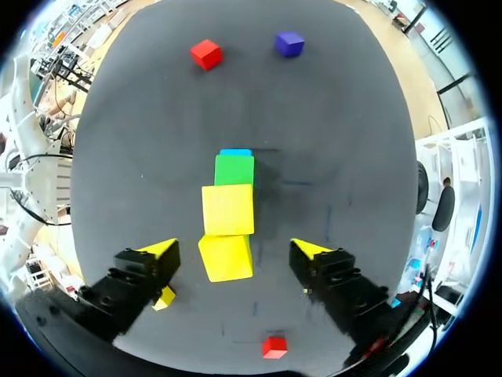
**If a sheet were pulled sideways across the picture so it covered the purple cube @ (292, 50) before the red cube @ (206, 53), which side would it come from, right or left? Return JSON.**
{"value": "right"}

**Measuring horizontal pixel position from the image's left edge, is the purple cube @ (292, 50) nearer to that edge than the red cube @ (206, 53)? Return JSON.**
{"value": "no"}

**A gripper starting at the camera moves straight at a fixed speed. Which of the purple cube @ (292, 50) or the yellow cube @ (227, 204) takes more time to reach? Return JSON.**
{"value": "the purple cube"}

**If objects in the photo were listed from top to bottom, which of the yellow cube @ (227, 204) or the purple cube @ (292, 50) would come earlier? Return JSON.**
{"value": "the purple cube"}

